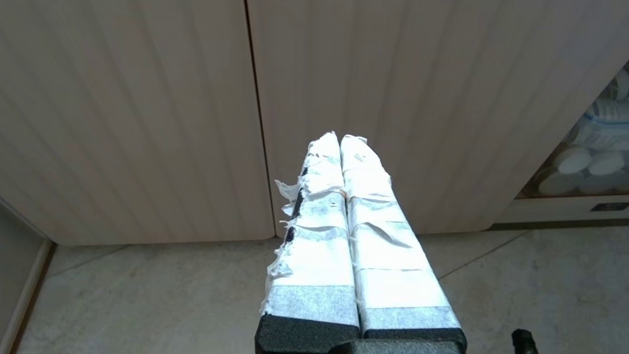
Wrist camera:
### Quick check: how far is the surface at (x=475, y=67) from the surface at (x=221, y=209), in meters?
about 0.454 meters

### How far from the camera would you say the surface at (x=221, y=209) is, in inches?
about 26.6 inches

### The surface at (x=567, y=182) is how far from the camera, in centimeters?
about 76.9 centimeters

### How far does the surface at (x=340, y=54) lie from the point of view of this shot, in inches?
about 16.6 inches

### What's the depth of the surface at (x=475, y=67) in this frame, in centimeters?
about 44.6 centimeters

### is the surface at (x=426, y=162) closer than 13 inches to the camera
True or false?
false

